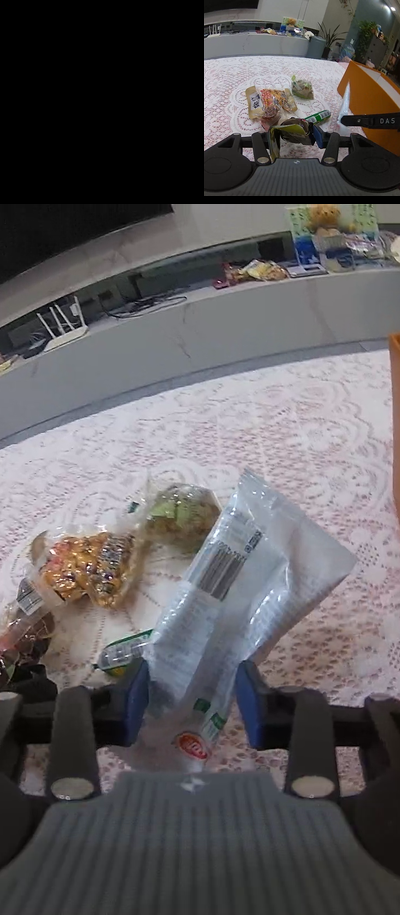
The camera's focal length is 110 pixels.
1. From the camera, how far is the green tube at 319,116? I need it in centimeters. Use a full sentence.
Measured from the camera, the green tube at 319,116 is 23.2 centimetres away.
2. In this picture, how far from the camera is the spot at 313,61? I need it in centimeters. Use a full sentence.
The spot at 313,61 has a depth from the camera of 54.8 centimetres.
3. Less than 500 centimetres from the camera: is that where the spot at 356,28 is?
Yes.
4. How far from the camera would you say the spot at 381,48 is? I need it in centimeters. Use a full sentence.
The spot at 381,48 lies at roughly 238.6 centimetres from the camera.
5. Which sits in front relative to the camera, the dark glossy packet at 296,129 or the spot at 273,22? Use a full sentence.
Of the spot at 273,22 and the dark glossy packet at 296,129, the one nearer the lens is the dark glossy packet at 296,129.
6. In this picture, how far from the camera is the spot at 207,108? I need it in centimeters. Use a full sentence.
Looking through the camera, the spot at 207,108 is about 18.7 centimetres away.
